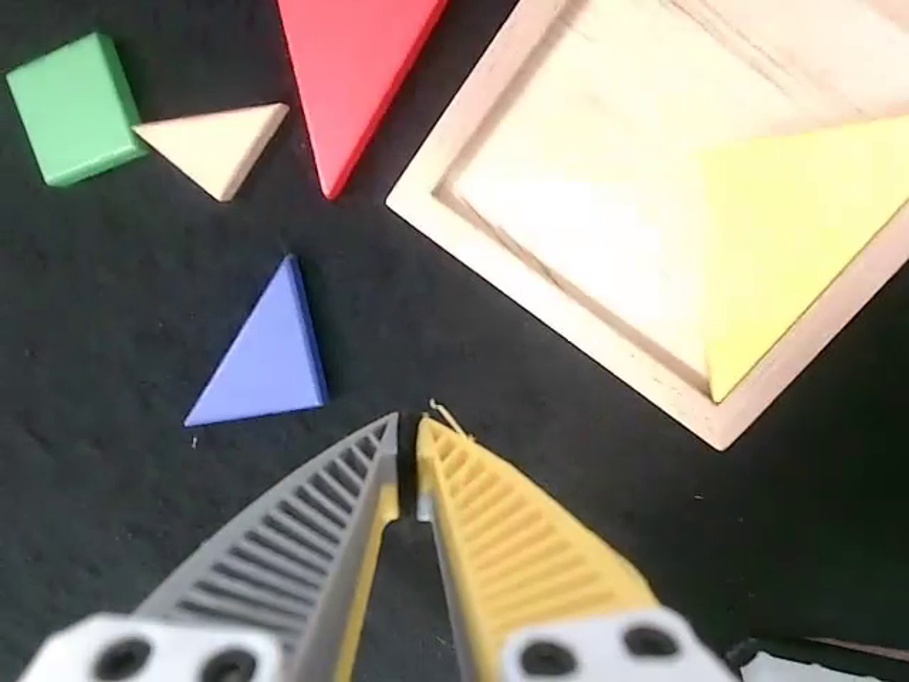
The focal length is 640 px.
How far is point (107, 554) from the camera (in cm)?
23.7
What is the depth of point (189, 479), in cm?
22.4
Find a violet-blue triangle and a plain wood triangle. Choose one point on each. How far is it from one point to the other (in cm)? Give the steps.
Violet-blue triangle: pixel (263, 357), depth ≈ 20.1 cm
Plain wood triangle: pixel (215, 142), depth ≈ 19.0 cm
Difference across the image ≈ 6.4 cm
Depth difference = 20.1 - 19.0 = 1.1 cm
Straight-line distance = √(difference across the image² + depth difference²) = √(6.4² + 1.1²) = 6.5 cm
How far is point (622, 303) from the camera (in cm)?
18.3
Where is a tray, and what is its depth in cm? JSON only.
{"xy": [554, 304], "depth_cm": 18.3}
